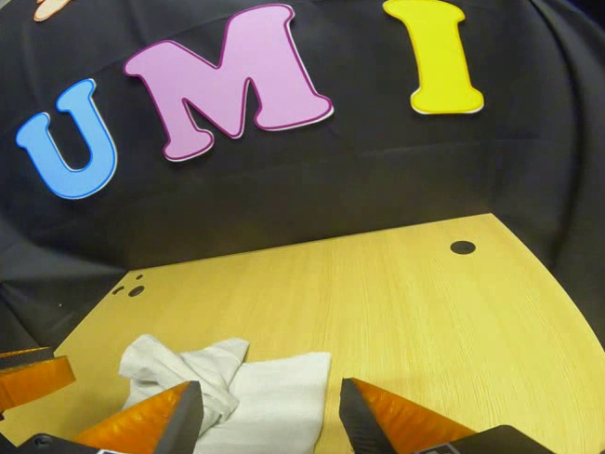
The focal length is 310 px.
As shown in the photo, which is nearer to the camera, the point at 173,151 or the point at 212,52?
the point at 212,52

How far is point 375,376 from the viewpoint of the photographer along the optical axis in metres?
0.342

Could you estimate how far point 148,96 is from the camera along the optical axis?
512mm

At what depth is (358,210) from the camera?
0.687 metres

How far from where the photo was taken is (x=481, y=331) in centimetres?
35.7

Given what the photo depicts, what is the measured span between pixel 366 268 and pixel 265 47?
528 mm

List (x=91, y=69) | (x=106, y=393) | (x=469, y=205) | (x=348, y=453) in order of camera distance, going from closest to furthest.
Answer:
1. (x=348, y=453)
2. (x=106, y=393)
3. (x=91, y=69)
4. (x=469, y=205)

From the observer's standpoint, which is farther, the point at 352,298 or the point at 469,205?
the point at 469,205

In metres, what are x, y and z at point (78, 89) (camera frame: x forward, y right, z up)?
(0.477, -0.495, 0.391)

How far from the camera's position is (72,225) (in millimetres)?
694

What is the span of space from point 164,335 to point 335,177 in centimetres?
52.8

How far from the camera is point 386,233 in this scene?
706 mm

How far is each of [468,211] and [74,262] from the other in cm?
118.0

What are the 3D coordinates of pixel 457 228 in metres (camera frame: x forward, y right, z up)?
(0.647, 0.374, 0.006)

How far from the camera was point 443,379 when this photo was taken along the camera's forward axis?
0.997ft

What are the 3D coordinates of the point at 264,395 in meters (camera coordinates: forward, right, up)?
(0.325, -0.043, -0.247)

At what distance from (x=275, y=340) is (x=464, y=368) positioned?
0.303 metres

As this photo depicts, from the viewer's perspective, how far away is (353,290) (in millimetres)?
536

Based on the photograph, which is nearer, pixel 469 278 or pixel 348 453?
pixel 348 453

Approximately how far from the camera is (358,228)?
2.356 ft

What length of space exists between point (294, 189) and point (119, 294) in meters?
0.631

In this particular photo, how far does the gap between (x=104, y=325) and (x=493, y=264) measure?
928 millimetres

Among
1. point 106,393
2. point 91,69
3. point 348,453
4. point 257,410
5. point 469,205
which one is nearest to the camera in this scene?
point 348,453
